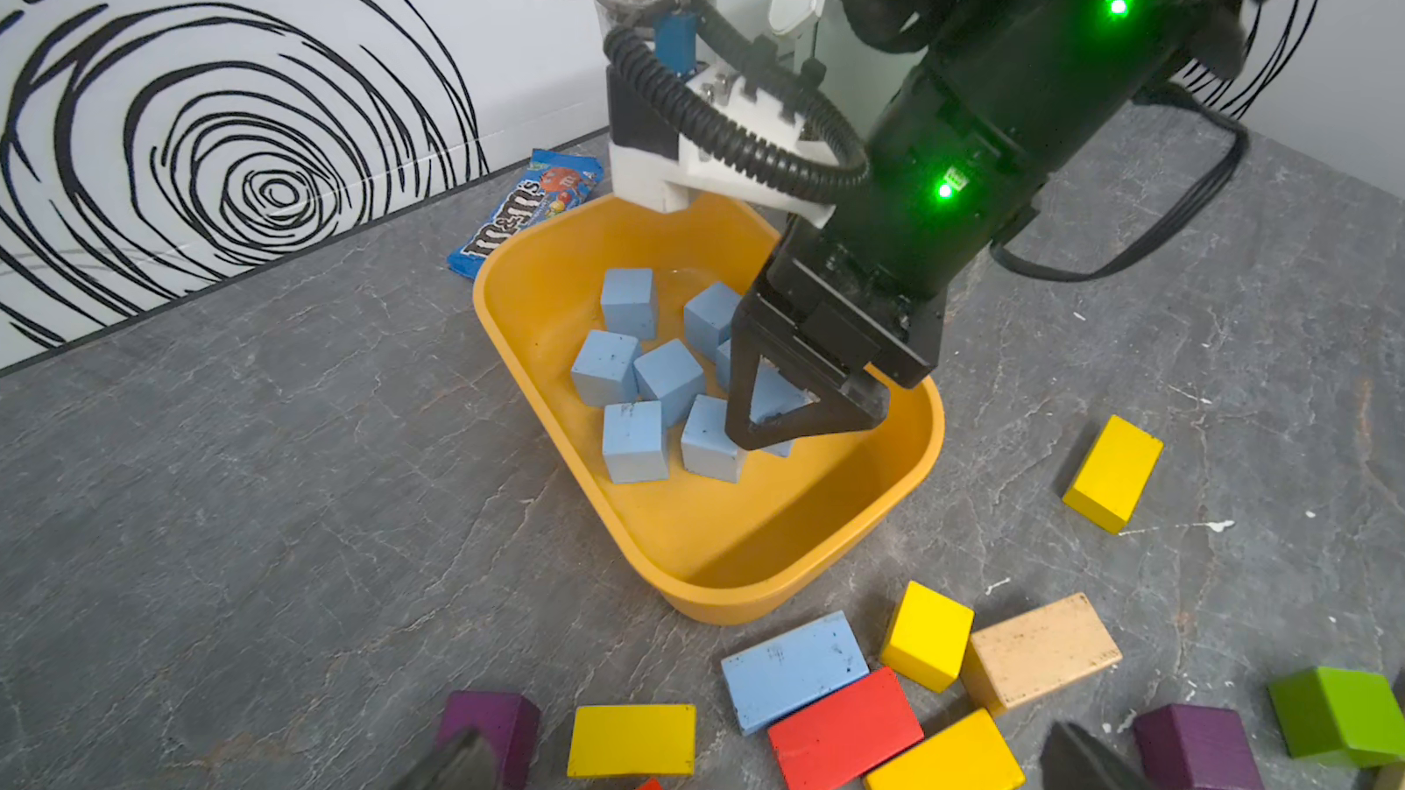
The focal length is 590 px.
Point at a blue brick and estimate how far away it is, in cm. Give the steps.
Position in the image: (794, 683)
Endpoints: (730, 699), (858, 645)
Size in pixels = sqrt((858 - 730)**2 + (699 - 645)**2) = 139 px
True size ~ 6.0 cm
Distance = focal length * true size / size in pixels = 590 * 6.0 / 139 = 25.5 cm
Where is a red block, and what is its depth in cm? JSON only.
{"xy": [843, 733], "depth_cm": 24.5}
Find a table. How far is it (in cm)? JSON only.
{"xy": [205, 511], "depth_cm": 30.5}
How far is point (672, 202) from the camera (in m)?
0.226
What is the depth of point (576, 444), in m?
0.331
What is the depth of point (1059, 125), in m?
0.167
